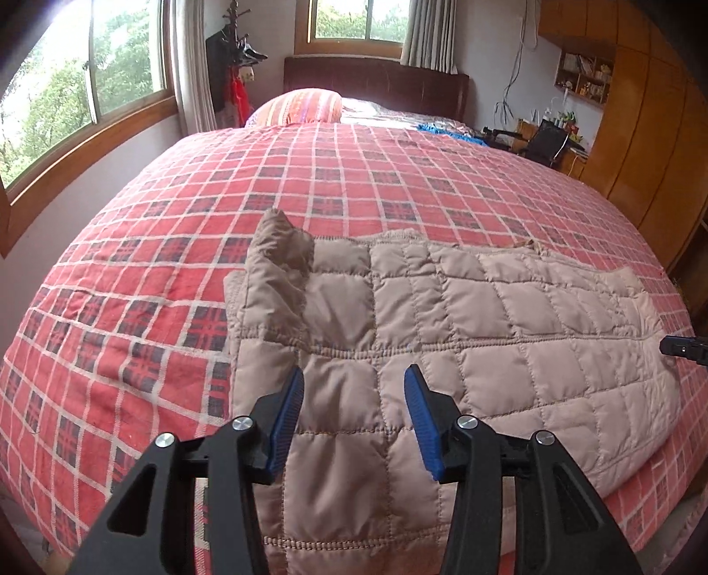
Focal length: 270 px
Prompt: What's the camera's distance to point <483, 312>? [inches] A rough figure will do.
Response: 7 inches

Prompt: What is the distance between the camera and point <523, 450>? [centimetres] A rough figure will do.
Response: 6 centimetres

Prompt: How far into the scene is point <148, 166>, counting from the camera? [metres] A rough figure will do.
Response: 0.47 metres

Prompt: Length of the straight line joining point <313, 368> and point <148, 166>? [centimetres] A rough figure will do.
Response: 69 centimetres

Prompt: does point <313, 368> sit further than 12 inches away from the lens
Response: no

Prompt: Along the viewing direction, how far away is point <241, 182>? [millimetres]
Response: 373 millimetres

